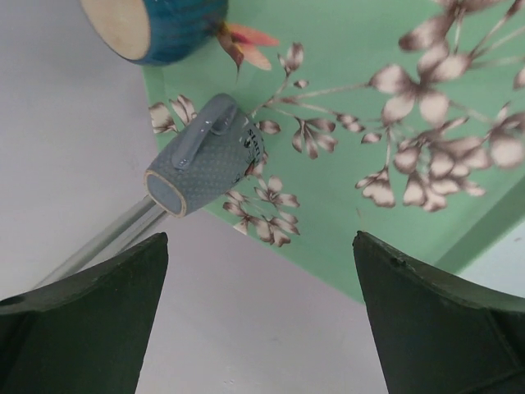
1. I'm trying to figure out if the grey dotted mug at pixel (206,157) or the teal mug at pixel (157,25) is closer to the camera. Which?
the teal mug
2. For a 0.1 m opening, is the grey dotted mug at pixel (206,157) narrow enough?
yep
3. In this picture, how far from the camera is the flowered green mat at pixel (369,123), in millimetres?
212 mm
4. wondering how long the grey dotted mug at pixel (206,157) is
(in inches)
4.0 in
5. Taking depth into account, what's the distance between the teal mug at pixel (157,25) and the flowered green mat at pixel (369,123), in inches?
5.6 in
